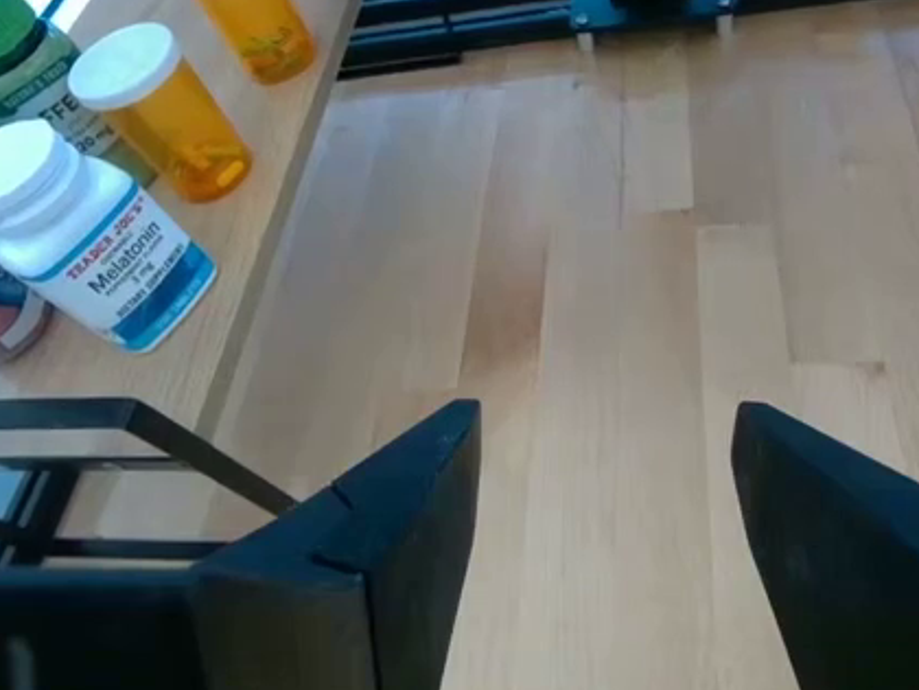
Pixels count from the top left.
Prompt: How far across, left or right, is the white cap near 125,66 from the jaws in cm? Tell me briefly.
Response: It comes to 17.6 cm to the left.

Prompt: The white cap near 125,66: still ahead of the fingertips after they advance 8 cm in the direction they face? Reply YES or NO.
Response: YES.

Prompt: How far up or down in the gripper frame must the TCP shift to be aligned with the white cap near 125,66 in cm? Tell me briefly.
Response: About 5.3 cm up.

